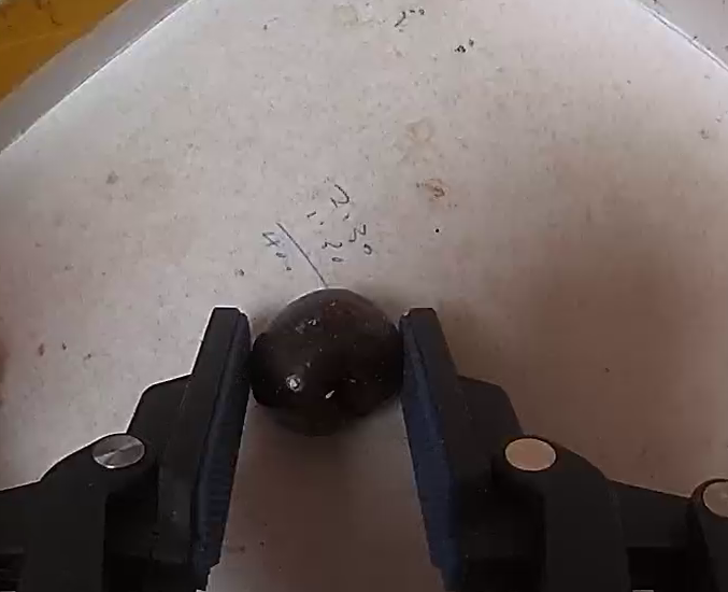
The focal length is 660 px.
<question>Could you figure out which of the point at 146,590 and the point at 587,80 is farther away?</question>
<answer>The point at 587,80</answer>
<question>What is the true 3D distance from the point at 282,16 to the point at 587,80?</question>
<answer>7.8 cm</answer>
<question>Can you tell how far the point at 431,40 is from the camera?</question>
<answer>15.1 cm</answer>
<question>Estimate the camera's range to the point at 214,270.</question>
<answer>14.0 cm</answer>
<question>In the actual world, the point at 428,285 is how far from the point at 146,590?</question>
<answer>8.4 cm</answer>
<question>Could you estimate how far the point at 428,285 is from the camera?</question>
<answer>13.6 cm</answer>
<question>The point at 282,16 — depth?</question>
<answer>15.6 cm</answer>
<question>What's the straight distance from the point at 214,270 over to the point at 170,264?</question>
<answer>1.0 cm</answer>
